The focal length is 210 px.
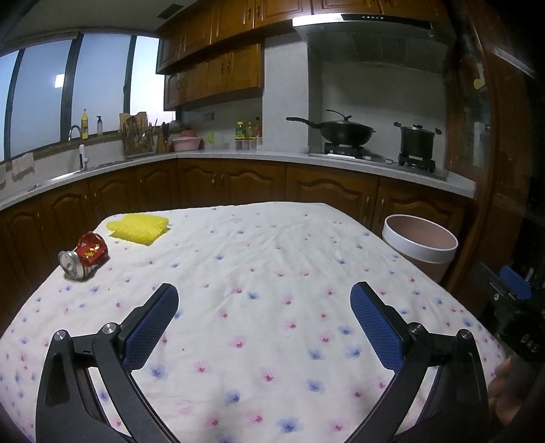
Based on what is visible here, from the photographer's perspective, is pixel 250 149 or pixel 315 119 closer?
pixel 315 119

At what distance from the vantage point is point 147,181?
4.184 ft

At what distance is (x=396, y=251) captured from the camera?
0.370m

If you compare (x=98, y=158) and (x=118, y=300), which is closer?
(x=118, y=300)

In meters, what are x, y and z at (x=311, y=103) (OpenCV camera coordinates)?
(0.307, -0.753, 1.142)

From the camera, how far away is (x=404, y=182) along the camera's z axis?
731mm

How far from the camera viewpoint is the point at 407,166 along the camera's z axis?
852 millimetres

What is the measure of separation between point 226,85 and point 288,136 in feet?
2.128

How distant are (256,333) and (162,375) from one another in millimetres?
105

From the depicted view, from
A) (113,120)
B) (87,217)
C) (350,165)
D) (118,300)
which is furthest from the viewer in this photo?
(113,120)

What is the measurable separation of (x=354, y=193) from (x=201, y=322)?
85.2 centimetres

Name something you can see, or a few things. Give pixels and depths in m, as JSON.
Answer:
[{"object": "pot", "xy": [417, 140], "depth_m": 0.801}, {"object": "wok", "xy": [344, 131], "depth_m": 0.984}, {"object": "flowered tablecloth", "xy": [272, 258], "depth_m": 0.334}, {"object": "kitchen counter", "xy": [238, 155], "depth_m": 1.130}, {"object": "crushed red can", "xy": [85, 260], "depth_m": 0.246}]

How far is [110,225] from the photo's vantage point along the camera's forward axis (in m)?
0.387

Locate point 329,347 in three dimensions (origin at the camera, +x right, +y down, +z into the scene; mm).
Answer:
(67, 122, 176)

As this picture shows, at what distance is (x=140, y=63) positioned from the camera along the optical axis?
4.541 feet

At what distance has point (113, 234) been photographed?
0.396 meters

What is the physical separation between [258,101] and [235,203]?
0.933 m

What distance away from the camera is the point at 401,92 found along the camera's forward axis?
94.7 centimetres
